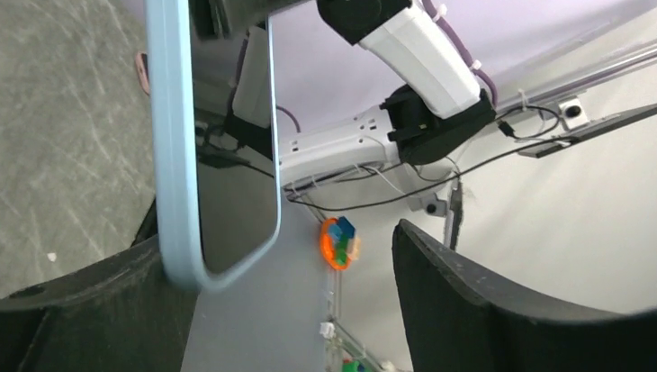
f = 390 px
The nearer to the camera, of the surface at <149, 260> and the surface at <491, 155>, is the surface at <149, 260>.
The surface at <421, 298> is at a depth of 11.0 cm.
The z-distance from the camera to the surface at <38, 114> is 43.3 cm.
The distance between the camera and the surface at <162, 267> comes out to 10.3 cm.
The z-distance from the camera to the surface at <630, 27> is 77.1 cm.
The range from the camera to the surface at <104, 42> is 56.3 cm.
In the real scene, the surface at <491, 155> and the surface at <421, 298> are separated by 79.3 cm, point to point.
